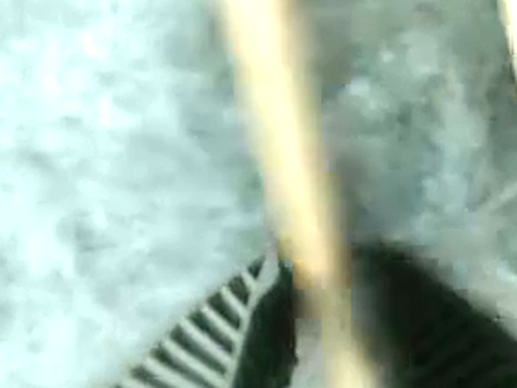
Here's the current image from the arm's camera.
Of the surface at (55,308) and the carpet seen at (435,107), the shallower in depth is the carpet seen at (435,107).
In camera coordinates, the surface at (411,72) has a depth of 10 cm.
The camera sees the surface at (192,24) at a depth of 10 cm.
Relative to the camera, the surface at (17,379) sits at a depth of 14 cm.
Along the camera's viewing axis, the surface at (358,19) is 10 cm out.
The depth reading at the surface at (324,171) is 11 cm.
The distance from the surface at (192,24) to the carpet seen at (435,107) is 3 cm.
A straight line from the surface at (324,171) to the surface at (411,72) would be 2 cm long.
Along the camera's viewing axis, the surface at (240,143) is 11 cm out.
